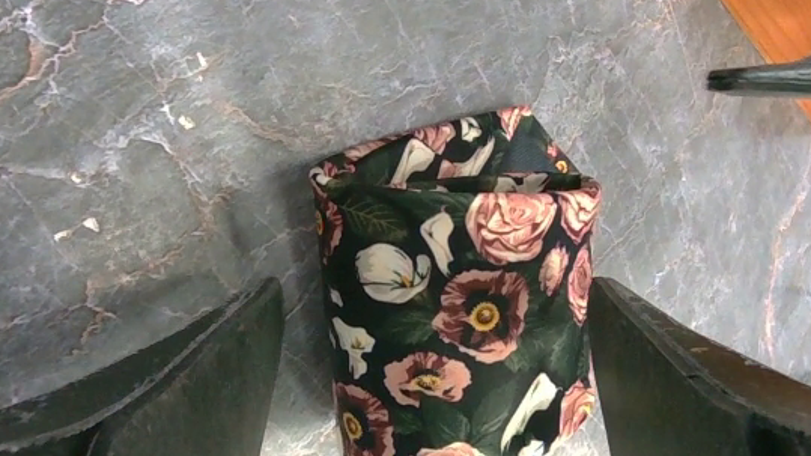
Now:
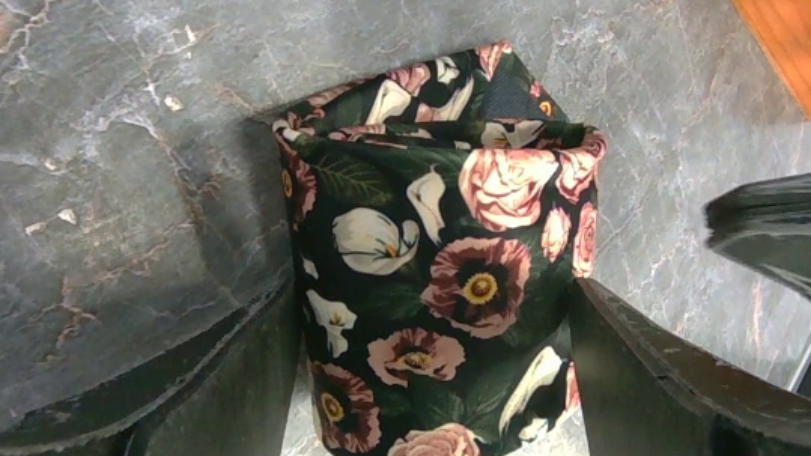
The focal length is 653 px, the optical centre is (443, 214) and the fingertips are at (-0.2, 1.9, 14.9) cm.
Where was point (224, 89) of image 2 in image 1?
[233, 109]
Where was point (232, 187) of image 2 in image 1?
[240, 198]
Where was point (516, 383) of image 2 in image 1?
[516, 405]
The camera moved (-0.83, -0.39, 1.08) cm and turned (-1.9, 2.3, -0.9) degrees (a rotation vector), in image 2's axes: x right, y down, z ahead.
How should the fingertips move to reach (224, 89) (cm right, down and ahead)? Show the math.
Same point in image 1: (233, 109)
Lens distortion: small
With the camera's turn undone = (233, 109) rotated by (1.9, -2.3, 0.9) degrees = (204, 81)
Shift in x = 204 - 224 = -20 px
Pixels from centre = 204 - 443 = -239 px
Depth = (focal length * move right - pixels from centre * move ahead) / shift = (653 * (-0.83) - (-239) * 1.08) / (-20) = (-541.99 - (-258.12)) / (-20) = -283.87 / (-20) = 14.2 cm
Right of the camera = (x - centre x) * depth / focal length = (224 - 443) * 14.2 / 653 = -4.8 cm
Down from the camera = (y - centre y) * depth / focal length = (89 - 214) * 14.2 / 653 = -2.7 cm
Offset = (right, down, depth) - fingertips = (-4.8, -2.7, 14.2) - (-0.2, 1.9, 14.9) = (-4.6, -4.6, -0.7) cm
Between the fingers? no
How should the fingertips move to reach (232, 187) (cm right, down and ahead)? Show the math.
Same point in image 1: (240, 198)
Lens distortion: small
With the camera's turn undone = (240, 198) rotated by (1.9, -2.3, 0.9) degrees = (211, 172)
Shift in x = 211 - 232 = -21 px
Pixels from centre = 211 - 443 = -232 px
Depth = (focal length * move right - pixels from centre * move ahead) / shift = (653 * (-0.83) - (-232) * 1.08) / (-21) = (-541.99 - (-250.56)) / (-21) = -291.43 / (-21) = 13.9 cm
Right of the camera = (x - centre x) * depth / focal length = (232 - 443) * 13.9 / 653 = -4.5 cm
Down from the camera = (y - centre y) * depth / focal length = (187 - 214) * 13.9 / 653 = -0.6 cm
Offset = (right, down, depth) - fingertips = (-4.5, -0.6, 13.9) - (-0.2, 1.9, 14.9) = (-4.3, -2.5, -1.0) cm
Between the fingers? no
